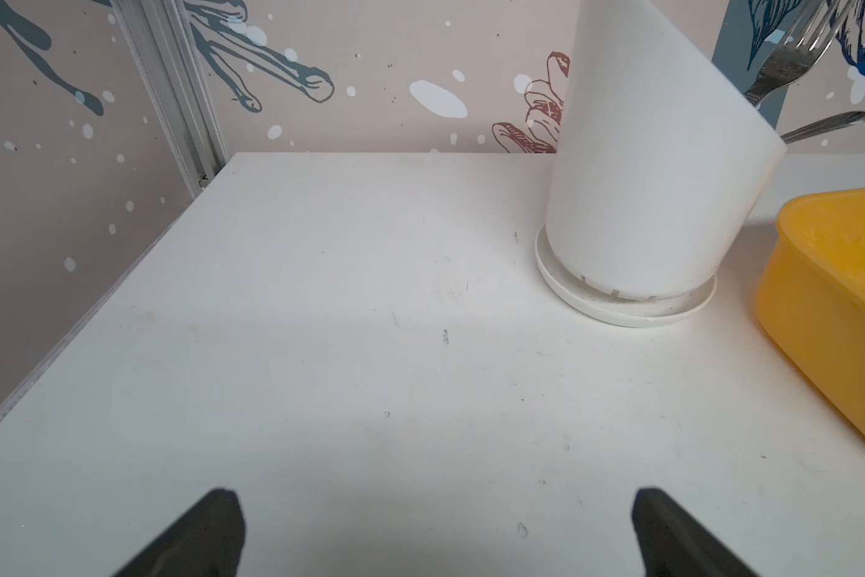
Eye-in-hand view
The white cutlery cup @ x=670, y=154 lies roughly 173 mm from the fingertips.
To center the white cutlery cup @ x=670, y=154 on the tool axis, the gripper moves 105 mm right and 47 mm up.
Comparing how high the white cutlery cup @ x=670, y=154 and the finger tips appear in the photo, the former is higher.
